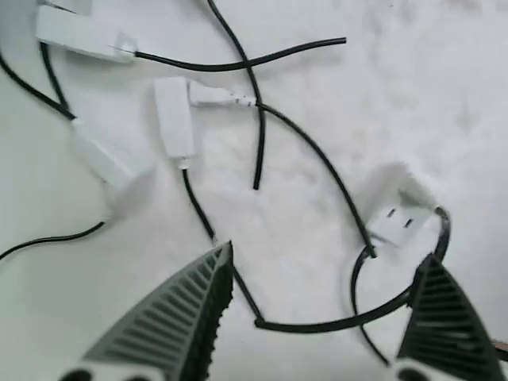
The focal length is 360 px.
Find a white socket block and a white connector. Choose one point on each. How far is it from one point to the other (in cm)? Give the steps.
White socket block: at (171, 90), depth ≈ 24.3 cm
White connector: at (66, 29), depth ≈ 23.3 cm
Gap across the image ≈ 7.6 cm
Depth gap = 24.3 - 23.3 = 1.0 cm
Straight-line distance = √(gap across the image² + depth gap²) = √(7.6² + 1.0²) = 7.7 cm
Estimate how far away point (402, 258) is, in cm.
24.9
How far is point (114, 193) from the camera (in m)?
0.279
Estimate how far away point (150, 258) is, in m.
0.288
